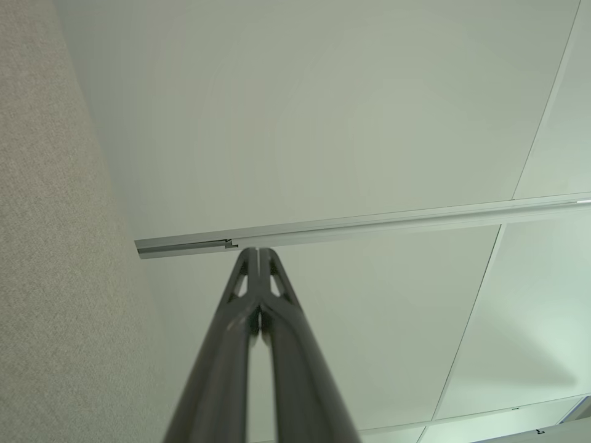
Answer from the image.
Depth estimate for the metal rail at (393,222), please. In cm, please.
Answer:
69.4 cm
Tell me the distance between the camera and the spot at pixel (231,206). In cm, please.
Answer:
63.6 cm
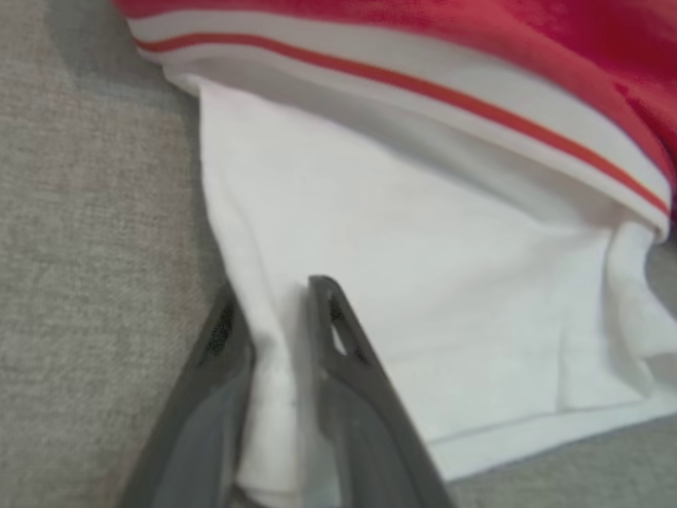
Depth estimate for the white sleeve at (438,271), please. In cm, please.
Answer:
11.7 cm
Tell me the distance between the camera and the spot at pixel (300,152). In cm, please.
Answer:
11.7 cm
